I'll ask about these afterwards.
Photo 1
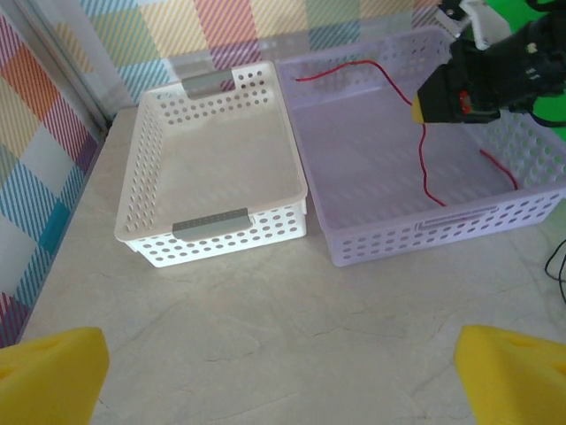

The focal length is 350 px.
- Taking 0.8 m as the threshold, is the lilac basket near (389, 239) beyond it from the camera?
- no
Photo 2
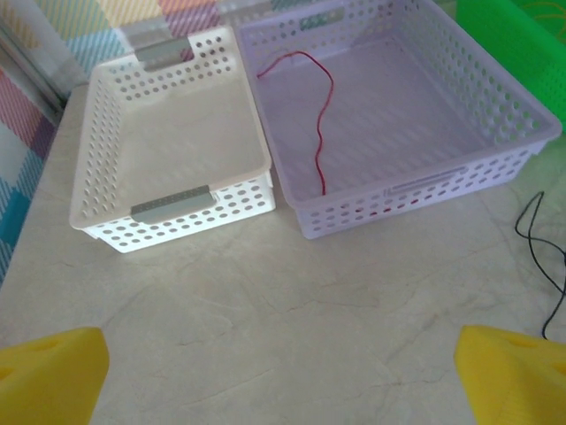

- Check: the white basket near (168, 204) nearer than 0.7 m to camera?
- yes
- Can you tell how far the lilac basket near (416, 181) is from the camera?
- approx. 0.309 m
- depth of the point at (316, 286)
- approx. 0.348 m
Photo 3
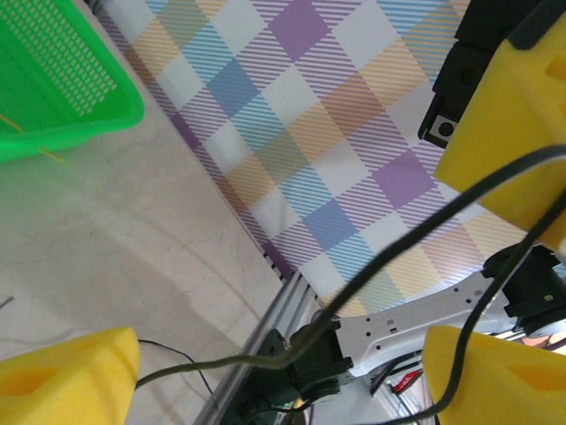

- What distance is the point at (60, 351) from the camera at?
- approx. 0.077 m
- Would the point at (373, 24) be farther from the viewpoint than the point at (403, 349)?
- yes
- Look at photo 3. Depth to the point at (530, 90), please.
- approx. 0.065 m
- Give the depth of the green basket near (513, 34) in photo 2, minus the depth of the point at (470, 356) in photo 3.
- 0.315 m
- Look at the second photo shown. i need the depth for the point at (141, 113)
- approx. 0.542 m
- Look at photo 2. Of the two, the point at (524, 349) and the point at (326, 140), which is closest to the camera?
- the point at (524, 349)
